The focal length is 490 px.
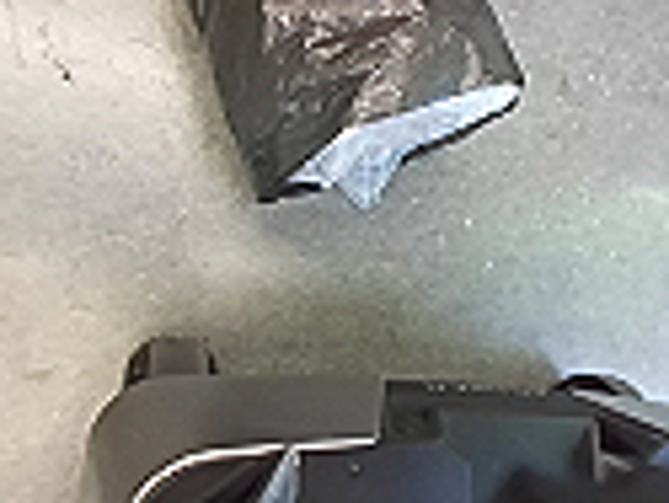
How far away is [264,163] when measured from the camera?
1.524ft

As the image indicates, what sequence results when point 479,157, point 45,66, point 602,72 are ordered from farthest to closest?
point 602,72
point 479,157
point 45,66

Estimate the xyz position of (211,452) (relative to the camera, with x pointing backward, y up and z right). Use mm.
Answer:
(-281, -114, -70)

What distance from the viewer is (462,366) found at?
675 mm

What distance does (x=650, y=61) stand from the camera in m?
0.831

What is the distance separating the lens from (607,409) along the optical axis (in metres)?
0.480

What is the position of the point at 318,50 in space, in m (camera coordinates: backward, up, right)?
(-0.390, 0.161, -0.012)

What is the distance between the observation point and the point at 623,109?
808 millimetres

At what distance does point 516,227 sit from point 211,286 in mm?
450

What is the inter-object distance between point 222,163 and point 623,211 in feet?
2.222

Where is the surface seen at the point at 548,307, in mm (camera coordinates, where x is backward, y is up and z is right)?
(-743, -88, 336)

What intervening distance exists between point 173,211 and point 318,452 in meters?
0.335

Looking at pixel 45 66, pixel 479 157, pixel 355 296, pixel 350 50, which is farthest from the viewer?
pixel 479 157

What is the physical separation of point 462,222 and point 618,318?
36.9 centimetres

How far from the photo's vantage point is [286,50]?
1.291ft

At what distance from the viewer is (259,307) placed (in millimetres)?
569

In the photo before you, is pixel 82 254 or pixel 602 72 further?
pixel 602 72

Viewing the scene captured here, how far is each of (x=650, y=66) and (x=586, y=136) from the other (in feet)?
0.688

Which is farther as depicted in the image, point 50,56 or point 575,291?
point 575,291

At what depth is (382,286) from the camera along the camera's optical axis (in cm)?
62.7

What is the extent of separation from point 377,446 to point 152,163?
15.10 inches

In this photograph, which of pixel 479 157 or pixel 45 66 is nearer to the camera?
pixel 45 66

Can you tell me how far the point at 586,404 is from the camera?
0.480 meters
